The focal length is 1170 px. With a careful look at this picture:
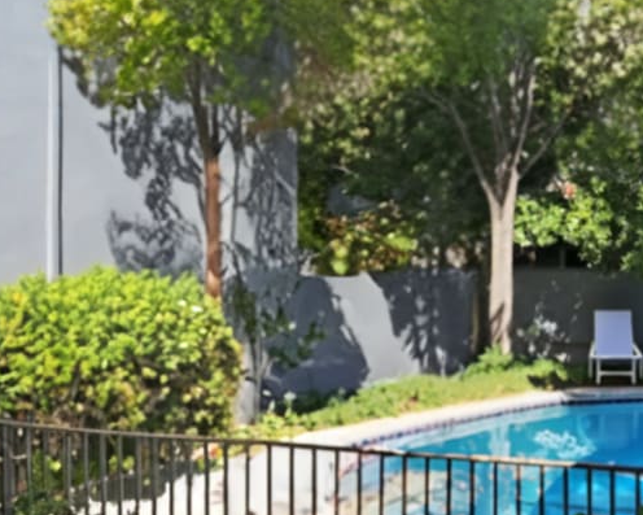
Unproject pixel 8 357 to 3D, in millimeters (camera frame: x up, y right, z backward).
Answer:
(-684, -2159, -8262)

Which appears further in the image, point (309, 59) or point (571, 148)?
point (571, 148)

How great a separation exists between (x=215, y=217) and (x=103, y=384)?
11.6 ft

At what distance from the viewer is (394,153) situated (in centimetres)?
1711

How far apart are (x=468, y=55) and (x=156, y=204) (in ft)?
16.9

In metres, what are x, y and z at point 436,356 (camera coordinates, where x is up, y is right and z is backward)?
(-1.45, 1.70, -17.31)

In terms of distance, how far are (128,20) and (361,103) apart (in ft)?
21.8

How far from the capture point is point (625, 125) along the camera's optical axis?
51.8 ft

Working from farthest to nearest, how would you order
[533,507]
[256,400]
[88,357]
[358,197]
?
[358,197]
[256,400]
[533,507]
[88,357]

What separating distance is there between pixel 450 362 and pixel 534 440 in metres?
3.84

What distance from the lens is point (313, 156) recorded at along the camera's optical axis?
1808 centimetres

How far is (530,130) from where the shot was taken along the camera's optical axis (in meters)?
16.3

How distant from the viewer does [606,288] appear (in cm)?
1812

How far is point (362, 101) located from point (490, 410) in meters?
4.77

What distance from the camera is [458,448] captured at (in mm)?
13129

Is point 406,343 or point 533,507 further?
point 406,343

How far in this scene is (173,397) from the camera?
919 cm

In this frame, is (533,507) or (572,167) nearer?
(533,507)

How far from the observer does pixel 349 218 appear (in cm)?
1912

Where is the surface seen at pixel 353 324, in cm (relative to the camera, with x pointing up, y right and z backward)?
(-90, 43, -1573)

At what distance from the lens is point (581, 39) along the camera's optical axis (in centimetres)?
1517

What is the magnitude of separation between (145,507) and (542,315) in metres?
11.2

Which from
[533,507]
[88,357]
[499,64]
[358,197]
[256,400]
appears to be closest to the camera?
[88,357]
